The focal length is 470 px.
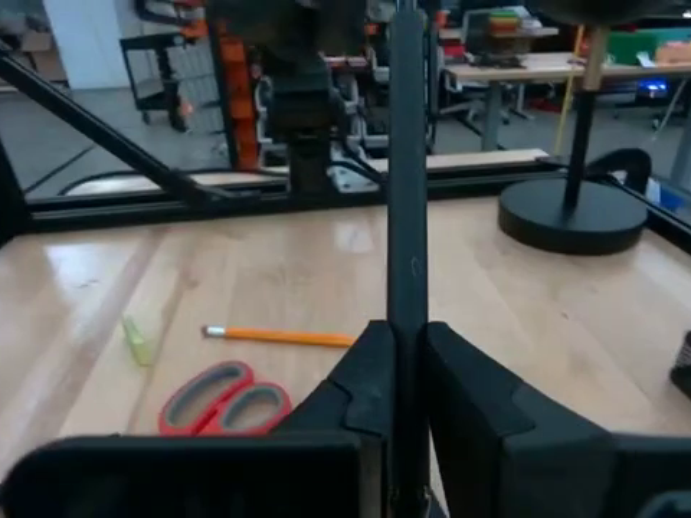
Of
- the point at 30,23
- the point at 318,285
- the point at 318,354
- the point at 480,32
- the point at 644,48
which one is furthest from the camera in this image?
the point at 30,23

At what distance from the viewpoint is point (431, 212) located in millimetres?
559

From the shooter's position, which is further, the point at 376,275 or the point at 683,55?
the point at 683,55

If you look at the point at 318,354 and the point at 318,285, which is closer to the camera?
the point at 318,354

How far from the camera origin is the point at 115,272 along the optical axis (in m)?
0.472

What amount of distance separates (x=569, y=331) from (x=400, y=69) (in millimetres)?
311

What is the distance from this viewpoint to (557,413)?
62 millimetres

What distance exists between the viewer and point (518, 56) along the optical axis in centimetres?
228.4

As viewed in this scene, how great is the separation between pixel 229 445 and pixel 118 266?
498 mm

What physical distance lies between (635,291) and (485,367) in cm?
38.9

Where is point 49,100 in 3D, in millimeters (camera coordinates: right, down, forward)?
(-309, -166, 495)

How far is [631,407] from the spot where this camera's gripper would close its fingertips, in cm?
25.4

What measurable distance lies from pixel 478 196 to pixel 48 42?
5.266 meters

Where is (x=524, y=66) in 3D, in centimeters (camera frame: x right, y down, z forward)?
(83.4, -89.3, 213.4)

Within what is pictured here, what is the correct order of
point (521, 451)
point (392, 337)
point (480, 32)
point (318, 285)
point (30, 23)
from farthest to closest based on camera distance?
1. point (30, 23)
2. point (480, 32)
3. point (318, 285)
4. point (392, 337)
5. point (521, 451)

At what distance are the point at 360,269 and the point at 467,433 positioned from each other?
0.384 meters

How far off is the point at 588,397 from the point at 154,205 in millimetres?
505

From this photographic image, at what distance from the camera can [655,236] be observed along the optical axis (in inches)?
18.85

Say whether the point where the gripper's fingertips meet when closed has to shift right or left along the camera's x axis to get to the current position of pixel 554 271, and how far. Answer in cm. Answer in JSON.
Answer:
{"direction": "right", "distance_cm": 18.3}

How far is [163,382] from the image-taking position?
33.1cm

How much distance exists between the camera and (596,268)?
1.409ft

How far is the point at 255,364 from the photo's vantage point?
0.340 m

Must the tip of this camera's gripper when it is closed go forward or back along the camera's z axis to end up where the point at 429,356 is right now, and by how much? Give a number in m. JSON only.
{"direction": "back", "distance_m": 0.019}

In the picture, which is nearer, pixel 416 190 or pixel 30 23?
pixel 416 190

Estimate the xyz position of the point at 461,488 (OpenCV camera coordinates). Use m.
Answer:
(0.019, 0.037, 0.073)

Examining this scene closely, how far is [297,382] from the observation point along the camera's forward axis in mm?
323

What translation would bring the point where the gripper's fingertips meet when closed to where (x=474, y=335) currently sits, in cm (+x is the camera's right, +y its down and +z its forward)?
(8.5, 4.0, 24.7)
